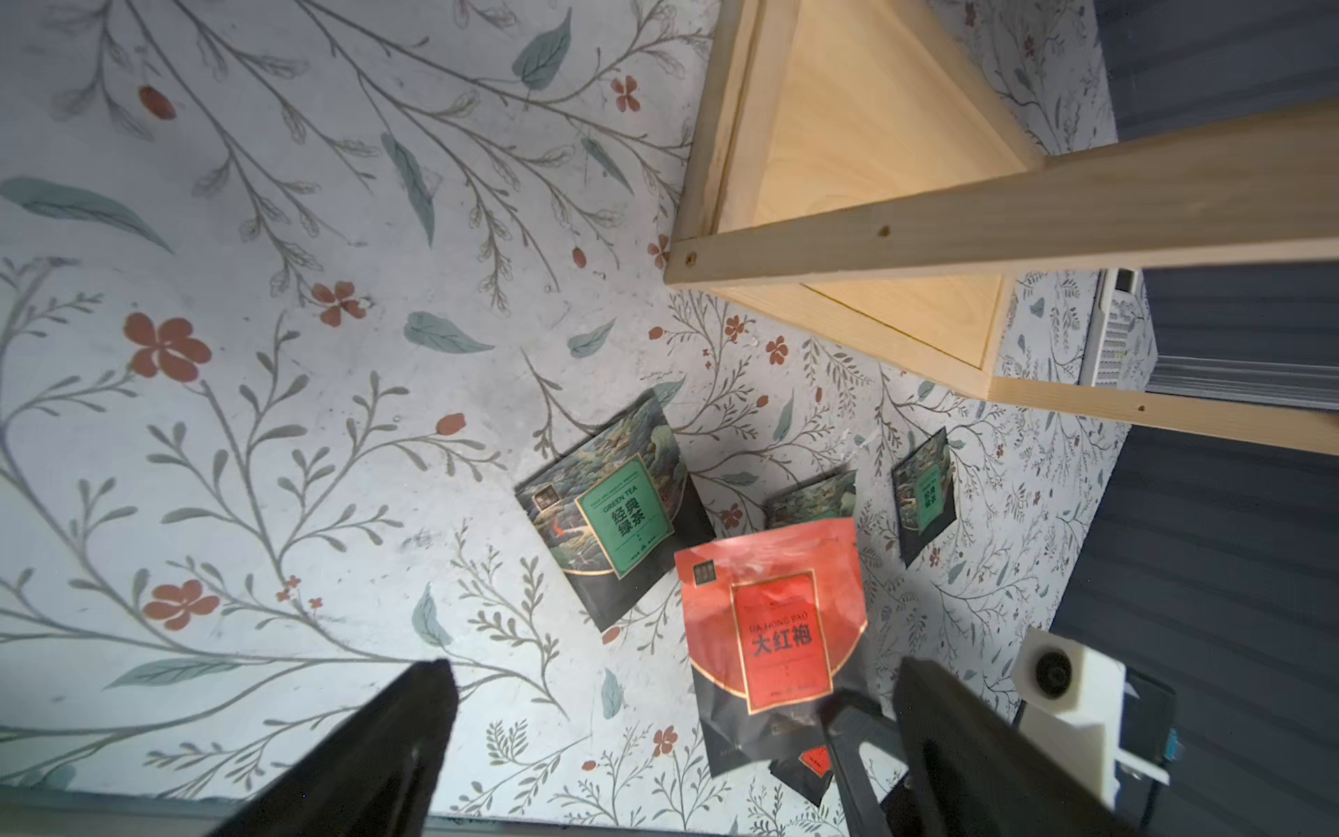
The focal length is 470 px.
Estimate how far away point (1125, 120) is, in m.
0.491
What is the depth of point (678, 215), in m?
0.226
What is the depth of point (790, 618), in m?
0.197
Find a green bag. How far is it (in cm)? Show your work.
Position in the image: (616, 518)
Opposite edges: (557, 561), (686, 466)
Apparent span = √((686 − 557)² + (561 − 466)²) = 160 px
Actual span ≈ 7.8 cm
Distance = focal length × actual span ÷ apparent span = 470 × 7.8 ÷ 160 = 22.9 cm
